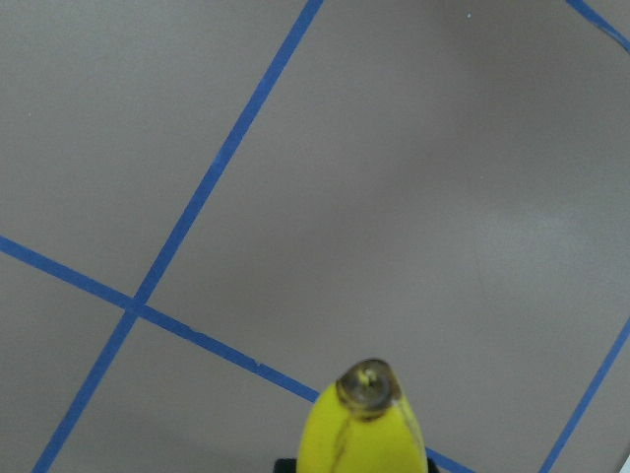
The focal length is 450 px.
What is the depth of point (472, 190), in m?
0.38
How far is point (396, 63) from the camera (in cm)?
35.6
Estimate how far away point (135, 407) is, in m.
0.35
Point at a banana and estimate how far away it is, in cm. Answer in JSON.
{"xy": [361, 429], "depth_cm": 11.7}
